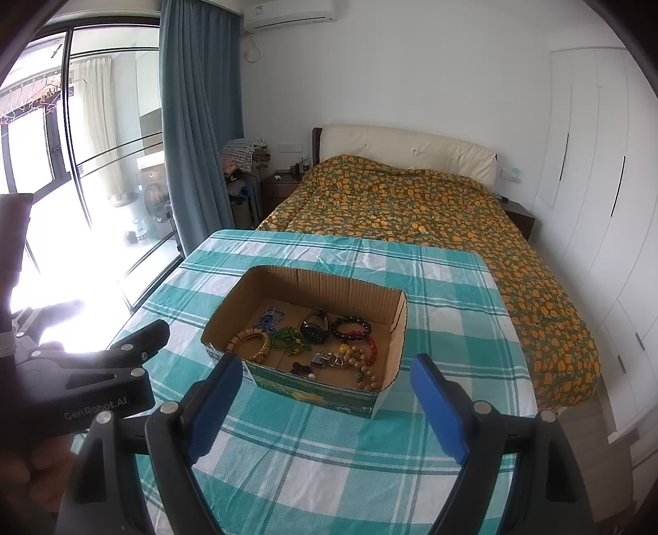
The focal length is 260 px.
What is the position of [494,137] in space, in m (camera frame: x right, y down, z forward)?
(1.574, -1.275, 1.819)

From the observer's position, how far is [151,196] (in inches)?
79.45

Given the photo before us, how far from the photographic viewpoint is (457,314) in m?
0.49

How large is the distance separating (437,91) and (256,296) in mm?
2368

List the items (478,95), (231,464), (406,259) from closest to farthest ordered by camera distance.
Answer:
(231,464), (406,259), (478,95)

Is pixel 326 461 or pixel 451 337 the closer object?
pixel 326 461

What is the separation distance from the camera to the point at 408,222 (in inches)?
59.59

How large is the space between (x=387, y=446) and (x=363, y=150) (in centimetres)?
220.9

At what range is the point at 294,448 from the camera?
0.28 meters

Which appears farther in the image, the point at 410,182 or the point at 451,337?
the point at 410,182

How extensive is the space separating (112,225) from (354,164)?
2.67 m

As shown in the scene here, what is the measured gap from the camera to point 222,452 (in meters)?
0.27

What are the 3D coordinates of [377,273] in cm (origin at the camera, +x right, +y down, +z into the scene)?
(11.6, 1.5, 60.8)

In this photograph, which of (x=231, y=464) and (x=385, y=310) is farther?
(x=385, y=310)

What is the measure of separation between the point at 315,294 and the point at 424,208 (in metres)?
1.48

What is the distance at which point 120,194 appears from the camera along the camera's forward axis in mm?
2100

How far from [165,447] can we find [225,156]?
2465mm

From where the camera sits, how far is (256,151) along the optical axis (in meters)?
2.22

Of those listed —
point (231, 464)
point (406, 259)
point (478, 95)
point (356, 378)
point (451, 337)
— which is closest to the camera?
point (231, 464)

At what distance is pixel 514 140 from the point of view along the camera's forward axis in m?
1.76

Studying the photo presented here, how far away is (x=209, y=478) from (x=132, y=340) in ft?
0.92

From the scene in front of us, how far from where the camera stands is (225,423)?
0.30 metres

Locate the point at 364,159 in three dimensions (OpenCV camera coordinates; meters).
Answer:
(0.301, -0.923, 2.015)
